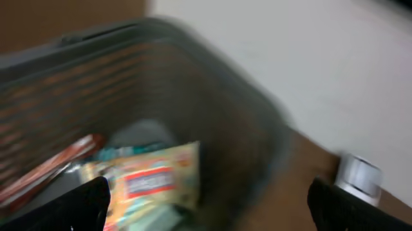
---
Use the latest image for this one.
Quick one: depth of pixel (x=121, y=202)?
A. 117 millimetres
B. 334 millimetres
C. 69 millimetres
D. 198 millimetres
B
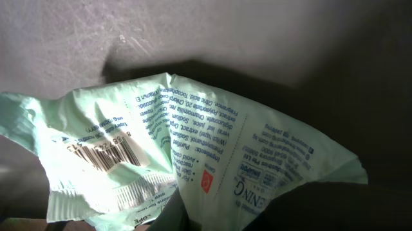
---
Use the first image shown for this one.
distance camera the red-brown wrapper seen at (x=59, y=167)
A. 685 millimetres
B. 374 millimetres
B
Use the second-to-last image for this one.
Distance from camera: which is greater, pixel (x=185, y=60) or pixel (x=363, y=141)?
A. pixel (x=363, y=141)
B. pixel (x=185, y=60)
A
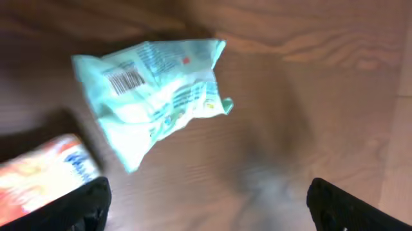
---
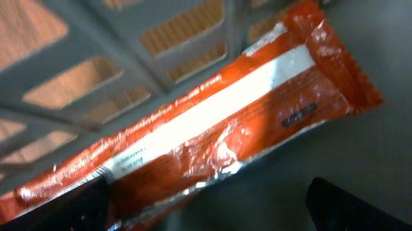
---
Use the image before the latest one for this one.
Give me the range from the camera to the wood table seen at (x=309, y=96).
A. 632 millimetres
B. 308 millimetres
B
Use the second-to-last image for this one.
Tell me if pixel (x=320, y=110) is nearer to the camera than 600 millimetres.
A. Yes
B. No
A
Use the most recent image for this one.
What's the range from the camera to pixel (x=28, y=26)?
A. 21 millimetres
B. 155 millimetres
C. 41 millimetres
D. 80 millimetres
B
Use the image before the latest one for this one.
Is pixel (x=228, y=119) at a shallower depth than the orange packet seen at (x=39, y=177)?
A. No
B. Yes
A
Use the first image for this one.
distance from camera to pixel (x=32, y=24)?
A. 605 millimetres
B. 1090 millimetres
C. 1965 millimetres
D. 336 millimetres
A
